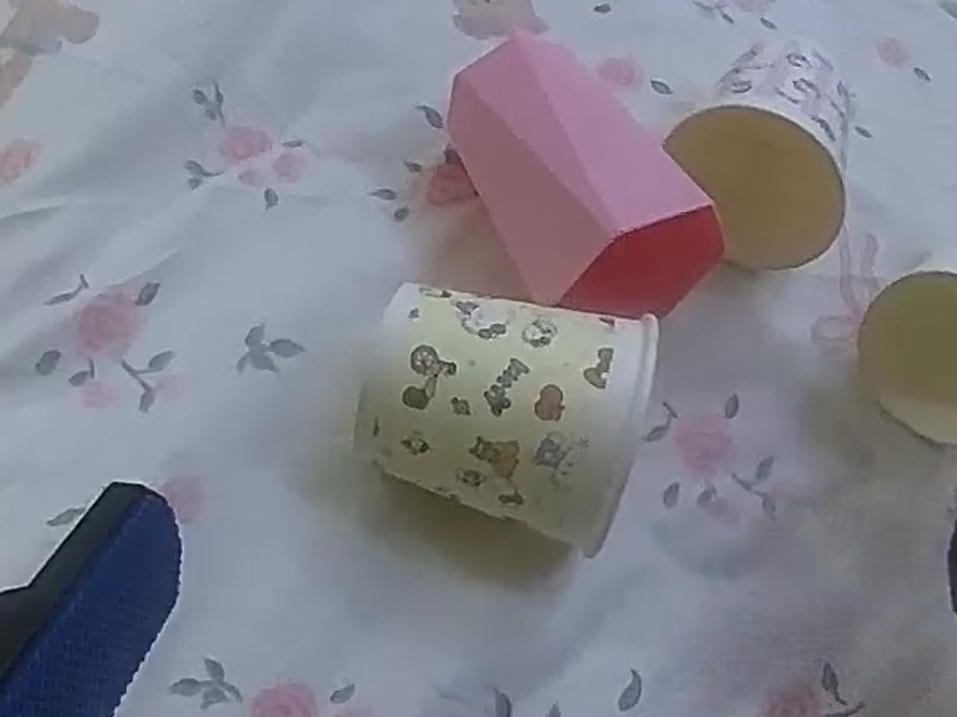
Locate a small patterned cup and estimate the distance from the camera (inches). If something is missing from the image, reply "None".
(772, 175), 12.2 inches
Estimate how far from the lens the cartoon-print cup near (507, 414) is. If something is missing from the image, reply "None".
8.8 inches
